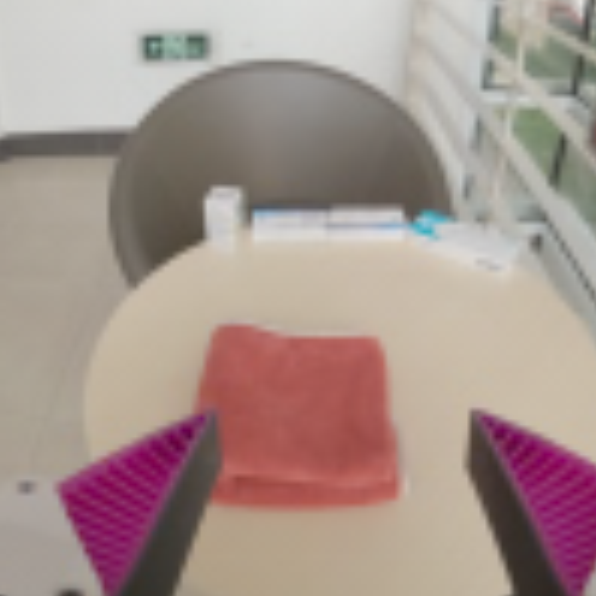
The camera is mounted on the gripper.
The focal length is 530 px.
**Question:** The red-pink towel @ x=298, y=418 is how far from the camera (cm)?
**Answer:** 47.6 cm

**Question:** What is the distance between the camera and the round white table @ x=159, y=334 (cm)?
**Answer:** 60.9 cm

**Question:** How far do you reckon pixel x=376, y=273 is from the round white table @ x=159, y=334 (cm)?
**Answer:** 28.9 cm

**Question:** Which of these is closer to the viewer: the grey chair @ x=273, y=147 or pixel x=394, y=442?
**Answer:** pixel x=394, y=442

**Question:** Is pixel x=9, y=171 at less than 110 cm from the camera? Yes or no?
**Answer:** no

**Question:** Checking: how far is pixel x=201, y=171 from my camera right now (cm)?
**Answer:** 127.0 cm

